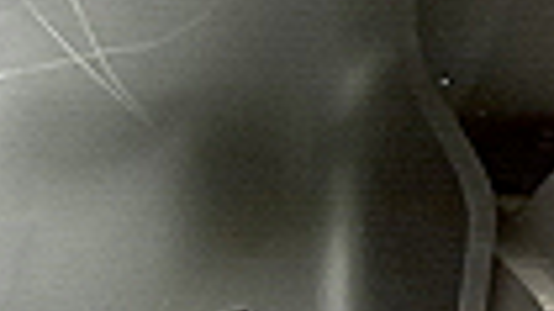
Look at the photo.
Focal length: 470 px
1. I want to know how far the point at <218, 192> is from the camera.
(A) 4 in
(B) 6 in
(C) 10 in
B
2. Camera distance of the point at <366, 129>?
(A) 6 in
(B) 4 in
A
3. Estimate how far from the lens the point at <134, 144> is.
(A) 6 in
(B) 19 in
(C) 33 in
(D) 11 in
A
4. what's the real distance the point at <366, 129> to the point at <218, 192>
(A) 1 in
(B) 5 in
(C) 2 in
C
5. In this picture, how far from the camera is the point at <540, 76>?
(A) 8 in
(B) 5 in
A
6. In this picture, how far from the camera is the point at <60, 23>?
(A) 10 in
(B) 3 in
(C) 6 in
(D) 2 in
C
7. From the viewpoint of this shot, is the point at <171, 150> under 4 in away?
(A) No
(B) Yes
A
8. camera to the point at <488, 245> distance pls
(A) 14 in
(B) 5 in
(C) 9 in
B
